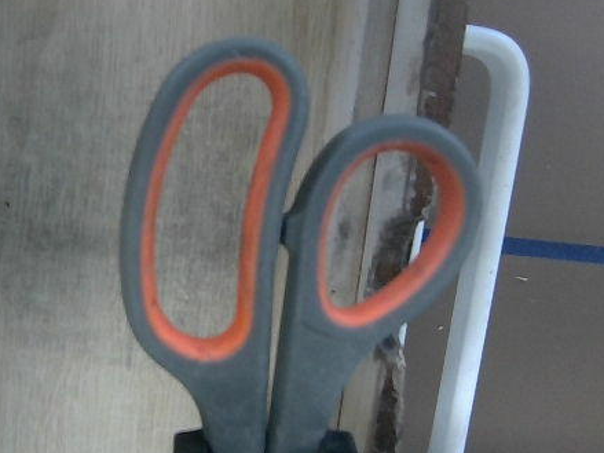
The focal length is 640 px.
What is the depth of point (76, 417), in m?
0.253
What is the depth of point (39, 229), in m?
0.241
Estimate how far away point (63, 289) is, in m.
0.245
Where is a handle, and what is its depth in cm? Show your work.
Position in the image: (222, 368)
Edges: (120, 256), (273, 276)
Size in pixels = sqrt((273 - 120)^2 + (276 - 256)^2) = 154 px
True size: about 3.5 cm
Depth = focal length * true size / size in pixels = 640 * 3.5 / 154 = 14.5 cm
